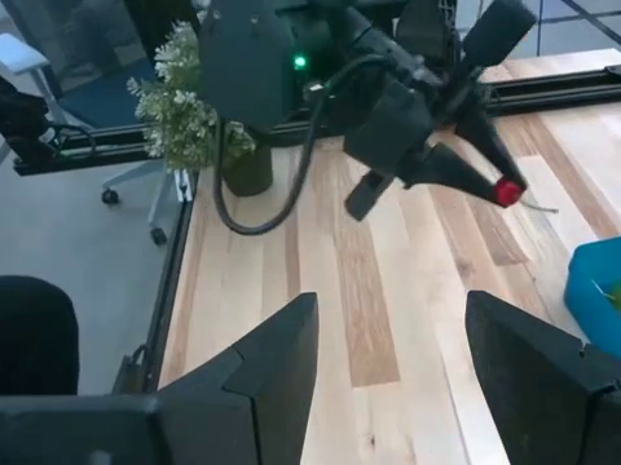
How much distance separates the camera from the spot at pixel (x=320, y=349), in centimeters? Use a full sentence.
In camera coordinates, the spot at pixel (x=320, y=349) has a depth of 41.9 cm.
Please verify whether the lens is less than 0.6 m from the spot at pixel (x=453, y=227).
yes
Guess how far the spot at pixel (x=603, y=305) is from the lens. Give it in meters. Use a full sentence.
The z-distance from the camera to the spot at pixel (x=603, y=305) is 0.343 m.
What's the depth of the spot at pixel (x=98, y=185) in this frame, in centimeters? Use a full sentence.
From the viewpoint of this photo, the spot at pixel (x=98, y=185) is 214.3 cm away.
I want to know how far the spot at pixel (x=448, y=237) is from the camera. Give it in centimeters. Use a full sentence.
From the viewpoint of this photo, the spot at pixel (x=448, y=237) is 49.5 cm away.
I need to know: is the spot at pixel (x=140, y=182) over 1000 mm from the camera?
yes
